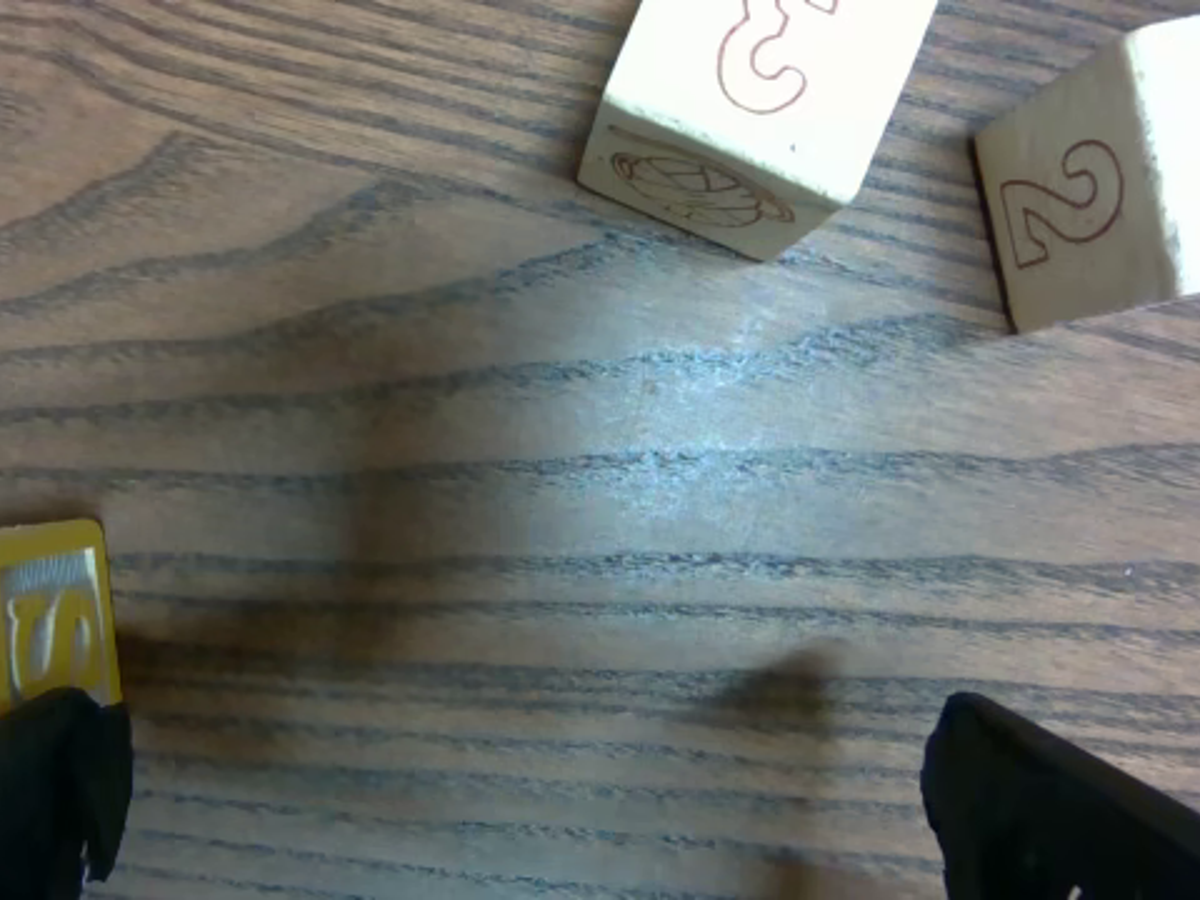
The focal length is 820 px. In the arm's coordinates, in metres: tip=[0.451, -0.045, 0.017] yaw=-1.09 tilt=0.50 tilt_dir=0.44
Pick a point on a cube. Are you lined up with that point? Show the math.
Cube: at (1136, 163)
Spot straight below the gripper: (487, 691)
Error right in the image ≈ 0.074 m
Error up in the image ≈ 0.066 m
Image right, in the arm's axes = (cos(yaw), sin(yaw)) = (cos(-1.09), sin(-1.09)) = (0.462, -0.887)
Image up, in the arm's axes = (-sin(yaw), cos(yaw)) = (0.887, 0.462)
Move = error right * image right + error up * image up = 0.074 * (0.462, -0.887) + 0.066 * (0.887, 0.462) = (0.093, -0.035) m
Goal = tip + move = (0.451, -0.045) + (0.093, -0.035) = (0.544, -0.080) m
Distance to move = sqrt(0.093^2 + (-0.035)^2) = 0.099 m
Lined up (within 0.02 m)? 0.099 >= 0.02, so no
